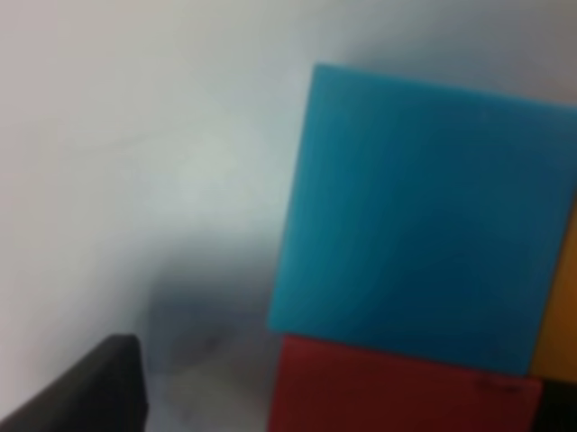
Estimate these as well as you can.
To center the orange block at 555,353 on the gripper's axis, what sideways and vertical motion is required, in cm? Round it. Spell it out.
Right four centimetres and up two centimetres

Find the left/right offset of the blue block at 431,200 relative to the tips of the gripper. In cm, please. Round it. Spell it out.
Right two centimetres

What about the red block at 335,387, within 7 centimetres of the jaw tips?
Yes

